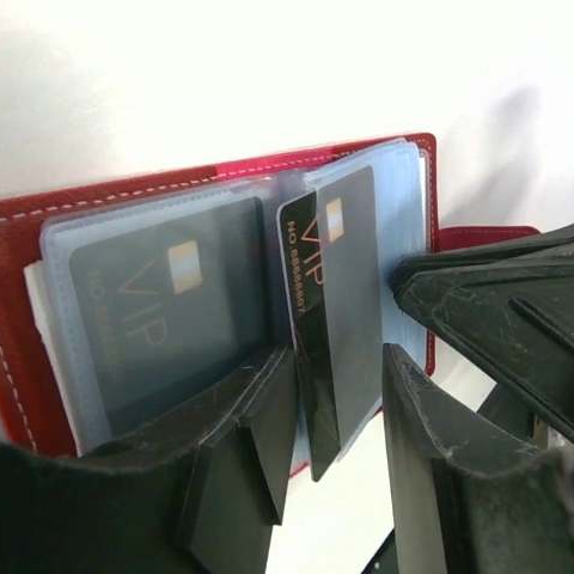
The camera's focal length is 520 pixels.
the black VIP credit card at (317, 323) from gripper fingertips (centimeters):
1
